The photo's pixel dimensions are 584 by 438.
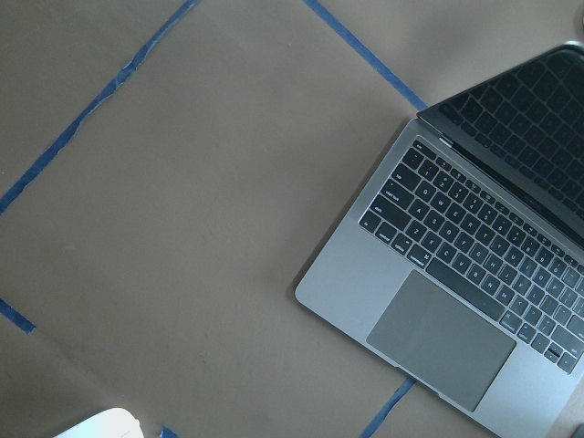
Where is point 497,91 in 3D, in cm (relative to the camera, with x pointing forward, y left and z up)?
(28.8, -13.9, 8.8)

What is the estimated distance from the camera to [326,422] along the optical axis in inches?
16.19

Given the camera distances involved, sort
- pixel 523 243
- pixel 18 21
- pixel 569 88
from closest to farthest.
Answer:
pixel 569 88
pixel 18 21
pixel 523 243

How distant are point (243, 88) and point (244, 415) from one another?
1.012 feet

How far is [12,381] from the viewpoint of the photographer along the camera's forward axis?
1.223 feet

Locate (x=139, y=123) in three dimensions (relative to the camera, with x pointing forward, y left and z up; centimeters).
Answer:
(38.5, 13.9, 8.9)

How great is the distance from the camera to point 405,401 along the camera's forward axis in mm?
422

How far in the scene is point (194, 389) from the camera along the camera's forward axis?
0.394m

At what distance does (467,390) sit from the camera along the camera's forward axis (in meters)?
0.427

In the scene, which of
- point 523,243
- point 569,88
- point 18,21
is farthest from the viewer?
point 523,243

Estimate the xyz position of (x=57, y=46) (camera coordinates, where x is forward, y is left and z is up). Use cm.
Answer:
(37.6, 20.8, 15.5)

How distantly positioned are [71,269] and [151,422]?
15.8 cm

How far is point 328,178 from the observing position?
409mm

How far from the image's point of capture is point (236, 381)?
0.399 meters

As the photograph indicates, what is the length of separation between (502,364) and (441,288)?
0.341ft

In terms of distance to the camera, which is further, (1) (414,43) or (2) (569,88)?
(1) (414,43)

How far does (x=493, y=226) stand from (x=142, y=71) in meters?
0.369

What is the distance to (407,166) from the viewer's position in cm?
41.5

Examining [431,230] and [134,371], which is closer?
[134,371]

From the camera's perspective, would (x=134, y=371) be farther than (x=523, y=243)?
No

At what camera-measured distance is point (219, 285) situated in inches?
15.60

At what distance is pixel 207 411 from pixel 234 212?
0.188 metres

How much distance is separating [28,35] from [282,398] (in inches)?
15.85
